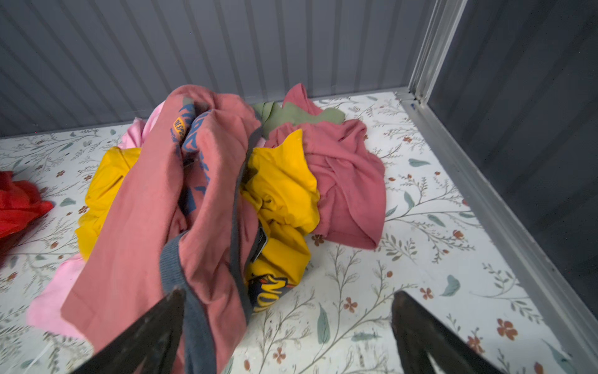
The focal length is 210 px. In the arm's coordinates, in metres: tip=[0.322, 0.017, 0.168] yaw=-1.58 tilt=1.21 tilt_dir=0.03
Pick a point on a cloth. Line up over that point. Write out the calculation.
Cloth: pixel (117, 289)
Going straight down, the gripper lands at: (301, 348)
Offset right in the picture ≈ -0.154 m
Offset up in the picture ≈ 0.033 m
Picture right, in the arm's axes = (cos(yaw), sin(yaw)) = (cos(-1.58), sin(-1.58)) = (-0.009, -1.000)
Picture up, in the arm's axes = (-sin(yaw), cos(yaw)) = (1.000, -0.009)
Move = offset right × picture right + offset up × picture up = -0.154 × (-0.009, -1.000) + 0.033 × (1.000, -0.009) = (0.034, 0.154) m
Goal = tip + move = (0.322, 0.017) + (0.034, 0.154) = (0.356, 0.171) m
Distance to move = √(0.034² + 0.154²) = 0.158 m
Already lined up (within 0.02 m)? 0.158 ≥ 0.02, so no
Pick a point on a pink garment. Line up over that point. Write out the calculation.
Pink garment: pixel (44, 317)
Going straight down, the gripper lands at: (301, 348)
Offset right in the picture ≈ -0.309 m
Offset up in the picture ≈ 0.032 m
Picture right, in the arm's axes = (cos(yaw), sin(yaw)) = (cos(-1.58), sin(-1.58)) = (-0.009, -1.000)
Picture up, in the arm's axes = (-sin(yaw), cos(yaw)) = (1.000, -0.009)
Move = offset right × picture right + offset up × picture up = -0.309 × (-0.009, -1.000) + 0.032 × (1.000, -0.009) = (0.035, 0.309) m
Goal = tip + move = (0.322, 0.017) + (0.035, 0.309) = (0.357, 0.326) m
Distance to move = √(0.035² + 0.309²) = 0.311 m
Already lined up (within 0.02 m)? 0.311 ≥ 0.02, so no
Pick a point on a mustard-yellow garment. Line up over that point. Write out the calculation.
Mustard-yellow garment: pixel (119, 160)
Going straight down, the gripper lands at: (301, 348)
Offset right in the picture ≈ -0.240 m
Offset up in the picture ≈ 0.192 m
Picture right, in the arm's axes = (cos(yaw), sin(yaw)) = (cos(-1.58), sin(-1.58)) = (-0.009, -1.000)
Picture up, in the arm's axes = (-sin(yaw), cos(yaw)) = (1.000, -0.009)
Move = offset right × picture right + offset up × picture up = -0.240 × (-0.009, -1.000) + 0.192 × (1.000, -0.009) = (0.194, 0.238) m
Goal = tip + move = (0.322, 0.017) + (0.194, 0.238) = (0.516, 0.255) m
Distance to move = √(0.194² + 0.238²) = 0.307 m
Already lined up (within 0.02 m)? 0.307 ≥ 0.02, so no
